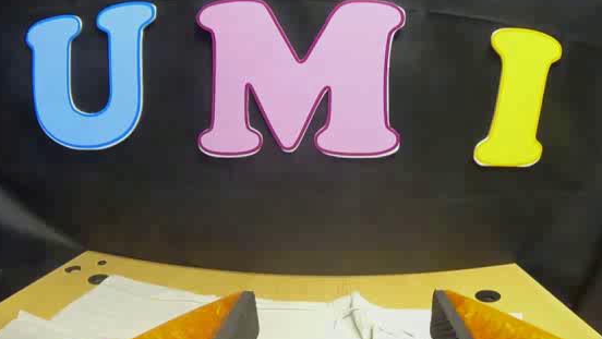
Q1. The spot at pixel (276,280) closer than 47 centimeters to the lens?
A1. nope

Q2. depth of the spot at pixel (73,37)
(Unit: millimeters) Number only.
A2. 533

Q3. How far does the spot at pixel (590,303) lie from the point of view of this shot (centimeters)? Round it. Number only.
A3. 71

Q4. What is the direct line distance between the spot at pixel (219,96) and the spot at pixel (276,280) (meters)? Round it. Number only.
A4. 0.44

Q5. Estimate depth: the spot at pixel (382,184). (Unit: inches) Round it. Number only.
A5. 25

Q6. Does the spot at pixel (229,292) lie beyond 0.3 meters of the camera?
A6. yep

